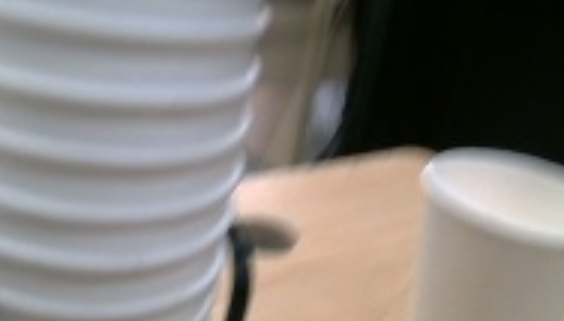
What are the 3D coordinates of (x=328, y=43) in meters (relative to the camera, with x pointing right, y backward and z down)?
(0.131, -1.980, -0.347)

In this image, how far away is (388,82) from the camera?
1620 millimetres

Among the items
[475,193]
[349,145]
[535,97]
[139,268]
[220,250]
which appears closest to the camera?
[139,268]

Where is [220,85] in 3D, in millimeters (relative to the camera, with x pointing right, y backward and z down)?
(-15, -152, -17)

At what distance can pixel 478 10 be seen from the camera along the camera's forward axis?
144.7 centimetres

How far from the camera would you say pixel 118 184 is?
143 millimetres

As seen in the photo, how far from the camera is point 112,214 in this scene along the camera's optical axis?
0.474 ft

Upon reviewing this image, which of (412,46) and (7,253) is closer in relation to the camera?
(7,253)

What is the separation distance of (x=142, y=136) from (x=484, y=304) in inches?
8.50

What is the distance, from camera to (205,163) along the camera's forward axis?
0.156 meters

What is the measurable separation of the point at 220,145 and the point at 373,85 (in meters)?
1.488

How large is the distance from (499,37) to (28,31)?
139.6cm

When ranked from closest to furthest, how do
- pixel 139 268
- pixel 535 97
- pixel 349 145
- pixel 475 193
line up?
1. pixel 139 268
2. pixel 475 193
3. pixel 535 97
4. pixel 349 145

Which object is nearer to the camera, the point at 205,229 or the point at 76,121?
the point at 76,121

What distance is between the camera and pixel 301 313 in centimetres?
38.6

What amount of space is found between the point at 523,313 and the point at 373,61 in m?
1.353

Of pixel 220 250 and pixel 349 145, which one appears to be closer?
pixel 220 250

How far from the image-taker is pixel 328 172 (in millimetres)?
589

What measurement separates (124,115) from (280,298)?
0.278 meters

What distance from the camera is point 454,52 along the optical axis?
1505mm

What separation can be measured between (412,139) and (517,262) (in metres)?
1.409

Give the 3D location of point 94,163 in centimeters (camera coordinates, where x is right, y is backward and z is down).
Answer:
(-4.1, -13.8, 0.1)

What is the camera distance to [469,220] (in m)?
0.294
